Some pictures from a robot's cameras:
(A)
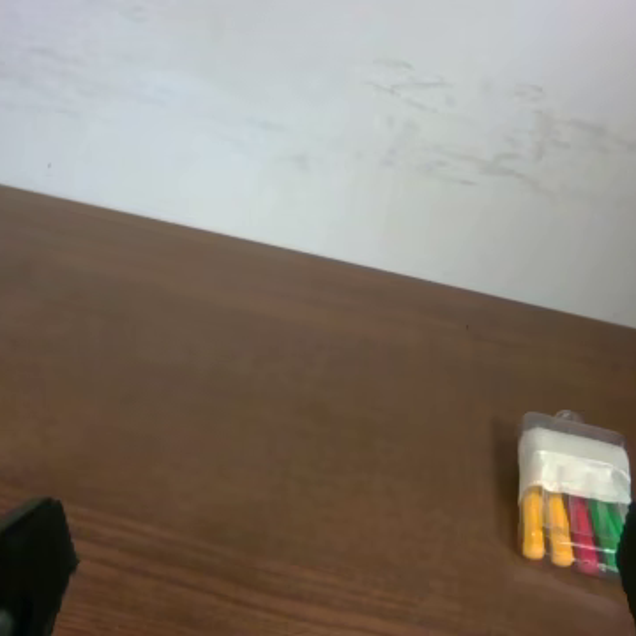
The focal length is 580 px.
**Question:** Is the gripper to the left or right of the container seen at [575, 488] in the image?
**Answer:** left

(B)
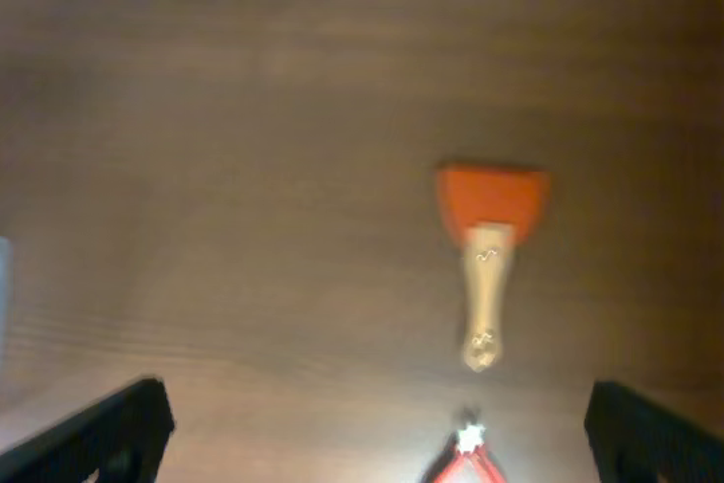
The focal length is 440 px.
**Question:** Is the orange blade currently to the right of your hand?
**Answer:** yep

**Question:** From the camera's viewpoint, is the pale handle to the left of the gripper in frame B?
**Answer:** nope

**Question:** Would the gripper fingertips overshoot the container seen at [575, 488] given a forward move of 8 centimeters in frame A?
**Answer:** nope

